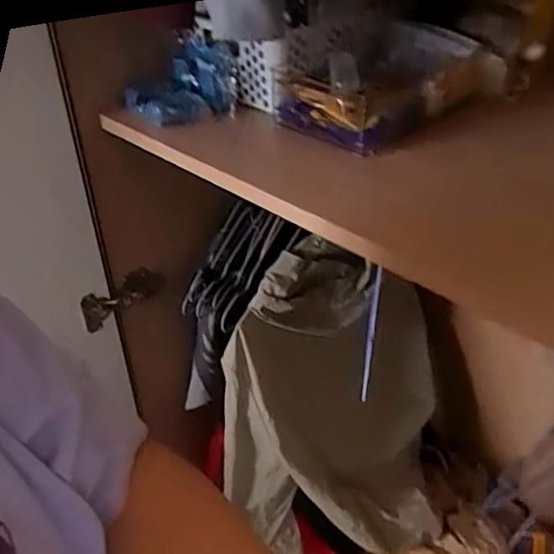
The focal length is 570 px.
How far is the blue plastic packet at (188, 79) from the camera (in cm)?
66.2
